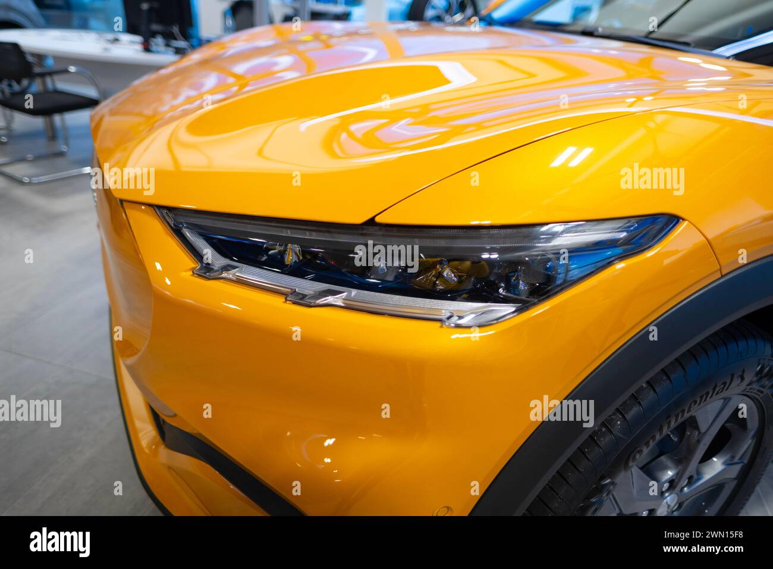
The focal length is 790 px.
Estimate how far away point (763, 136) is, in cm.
107.0
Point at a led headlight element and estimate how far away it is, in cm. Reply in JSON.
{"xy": [409, 262], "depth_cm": 98.8}
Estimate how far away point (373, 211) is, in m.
0.98
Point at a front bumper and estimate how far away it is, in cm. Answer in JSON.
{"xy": [352, 378], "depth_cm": 94.7}
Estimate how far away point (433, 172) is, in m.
0.99
